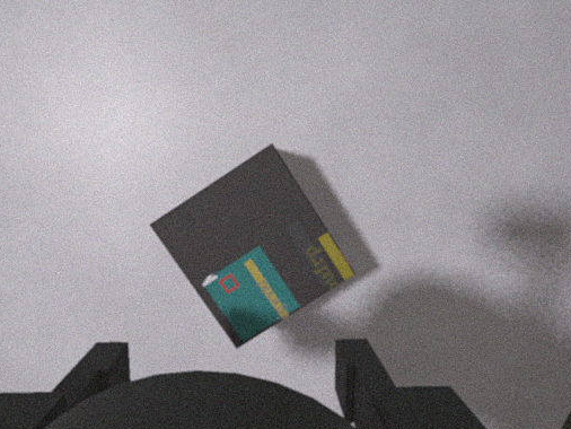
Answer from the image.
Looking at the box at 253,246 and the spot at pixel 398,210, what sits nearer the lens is the box at 253,246.
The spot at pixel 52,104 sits 27.9 cm from the camera.
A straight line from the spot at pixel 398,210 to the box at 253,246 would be 11.2 cm long.
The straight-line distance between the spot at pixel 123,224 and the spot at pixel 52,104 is 8.3 cm.
